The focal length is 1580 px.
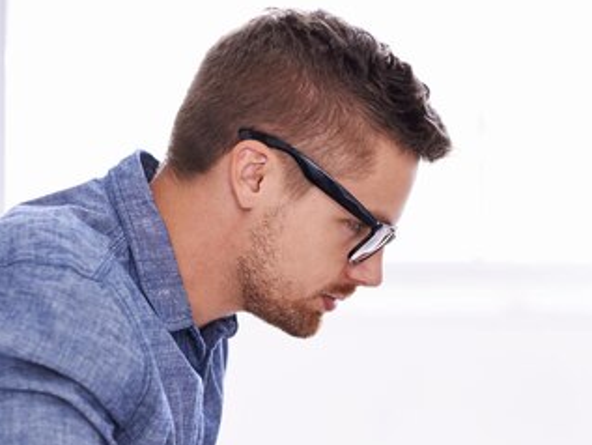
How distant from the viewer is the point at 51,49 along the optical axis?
14.4 feet

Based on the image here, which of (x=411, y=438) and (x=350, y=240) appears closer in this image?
(x=350, y=240)

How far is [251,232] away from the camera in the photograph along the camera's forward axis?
1.61 meters

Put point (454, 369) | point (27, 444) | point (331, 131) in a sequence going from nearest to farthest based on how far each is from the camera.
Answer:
point (27, 444), point (331, 131), point (454, 369)

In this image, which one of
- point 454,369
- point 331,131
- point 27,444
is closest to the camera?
point 27,444

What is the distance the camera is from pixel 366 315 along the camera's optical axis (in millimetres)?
4138

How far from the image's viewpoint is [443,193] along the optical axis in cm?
429

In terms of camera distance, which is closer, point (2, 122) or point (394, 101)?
point (394, 101)

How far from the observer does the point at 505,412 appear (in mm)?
4086

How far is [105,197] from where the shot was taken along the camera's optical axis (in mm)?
1600

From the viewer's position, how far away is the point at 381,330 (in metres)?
4.13

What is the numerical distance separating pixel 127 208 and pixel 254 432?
8.67ft

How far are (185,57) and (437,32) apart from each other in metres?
0.69

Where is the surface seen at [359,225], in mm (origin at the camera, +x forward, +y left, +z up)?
(1604, -64, -3)

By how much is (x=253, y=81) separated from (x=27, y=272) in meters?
0.36

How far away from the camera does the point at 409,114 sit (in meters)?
1.63

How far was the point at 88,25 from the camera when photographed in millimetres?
4339

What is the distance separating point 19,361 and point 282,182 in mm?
384

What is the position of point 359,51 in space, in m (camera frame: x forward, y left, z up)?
(1.64, -0.07, 0.18)

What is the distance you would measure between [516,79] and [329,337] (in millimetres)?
857

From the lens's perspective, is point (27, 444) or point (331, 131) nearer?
point (27, 444)

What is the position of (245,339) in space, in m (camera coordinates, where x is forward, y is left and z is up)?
(4.17, 0.13, -0.31)

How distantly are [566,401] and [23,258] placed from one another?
287cm
